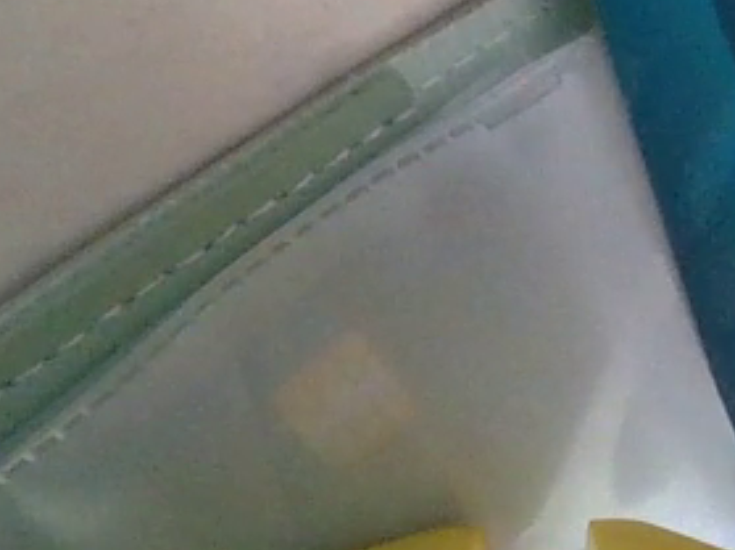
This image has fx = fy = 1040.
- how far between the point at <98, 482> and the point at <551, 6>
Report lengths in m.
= 0.050
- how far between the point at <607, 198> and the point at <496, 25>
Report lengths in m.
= 0.021
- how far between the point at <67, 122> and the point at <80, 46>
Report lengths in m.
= 0.005
